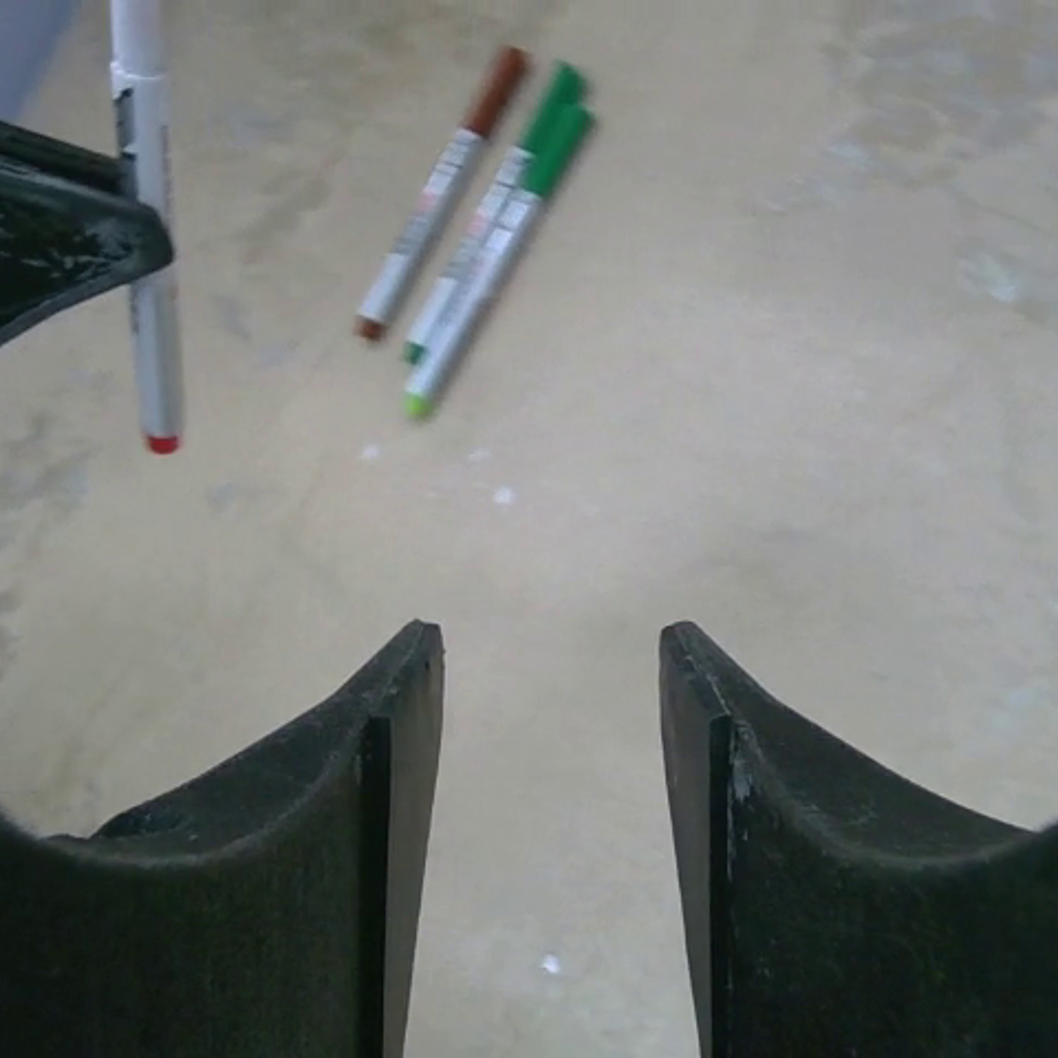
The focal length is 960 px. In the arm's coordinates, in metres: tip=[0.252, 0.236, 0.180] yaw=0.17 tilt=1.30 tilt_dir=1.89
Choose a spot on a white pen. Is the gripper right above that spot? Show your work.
White pen: pixel (135, 67)
Going straight down, the gripper lands at: (810, 767)
Offset right in the picture ≈ -0.063 m
Offset up in the picture ≈ 0.109 m
Picture right, in the arm's axes = (cos(yaw), sin(yaw)) = (cos(0.17), sin(0.17)) = (0.986, 0.169)
Picture up, in the arm's axes = (-sin(yaw), cos(yaw)) = (-0.169, 0.986)
Move = offset right × picture right + offset up × picture up = -0.063 × (0.986, 0.169) + 0.109 × (-0.169, 0.986) = (-0.081, 0.097) m
Target = tip + move = (0.252, 0.236) + (-0.081, 0.097) = (0.171, 0.333) m
Distance to move = √((-0.081)² + 0.097²) = 0.126 m
Lined up (within 0.02 m)? 0.126 ≥ 0.02, so no
